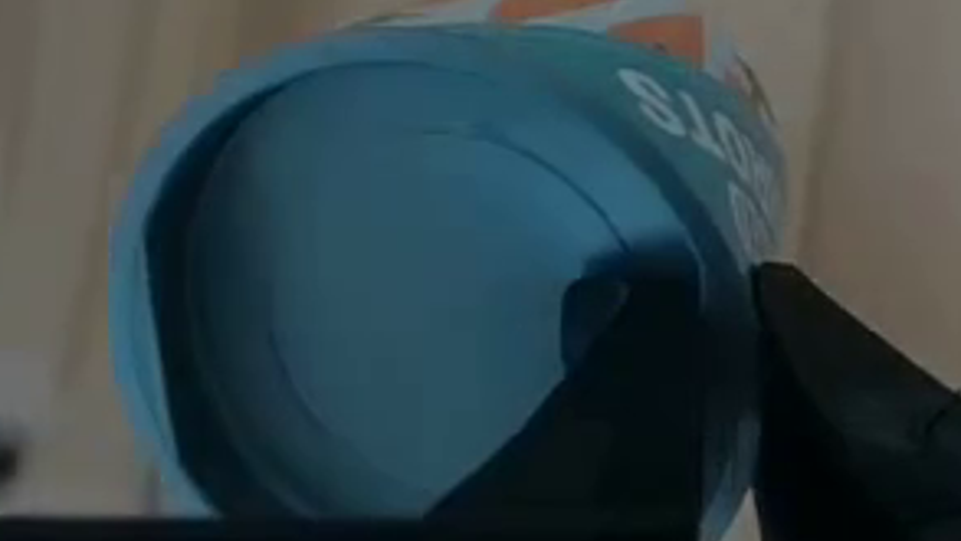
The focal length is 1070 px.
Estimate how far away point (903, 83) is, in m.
0.225
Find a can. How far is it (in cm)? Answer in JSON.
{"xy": [506, 145], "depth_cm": 10.5}
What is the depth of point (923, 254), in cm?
22.1
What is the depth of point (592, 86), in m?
0.105
